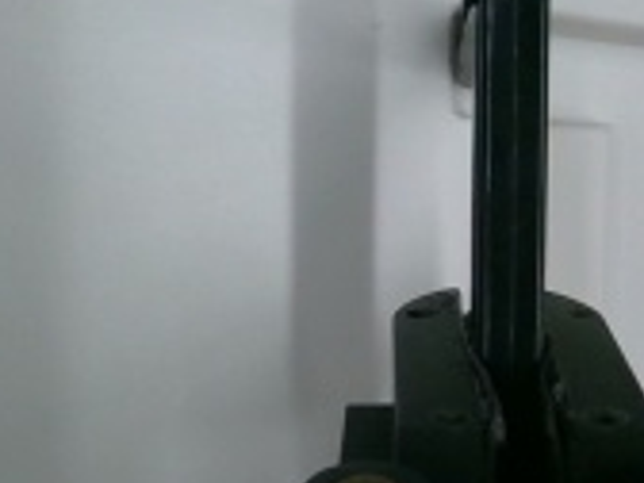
From this vantage point, how far off is the spot at [523, 262] (millimetres)? Answer in JSON. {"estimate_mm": 86}
What is the true 3D distance from the spot at [538, 67] to the spot at [504, 24] (millimetres)? Answer in JSON. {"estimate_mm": 6}
How far back from the lens is the spot at [638, 454] (millimetres)? Answer in JSON. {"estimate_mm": 72}
Roughly how far is the spot at [496, 40] from the spot at [638, 454] in the actual scene (millimetres)? Answer in JSON. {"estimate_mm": 44}
